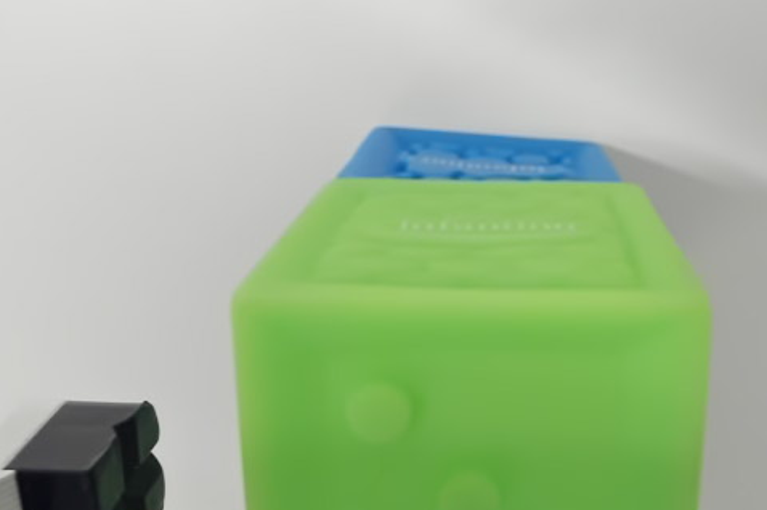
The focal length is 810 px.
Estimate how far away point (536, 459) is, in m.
0.093
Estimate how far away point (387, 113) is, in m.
0.187
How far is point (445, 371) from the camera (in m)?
0.090
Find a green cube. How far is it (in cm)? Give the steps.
Position in the image: (474, 358)
Opposite edges: (239, 388), (705, 388)
Apparent span = 705 - 239 = 466 px
Real span ≈ 5.2 cm
Distance from the camera = focal length × real span / apparent span = 810 × 5.2 / 466 = 9.0 cm
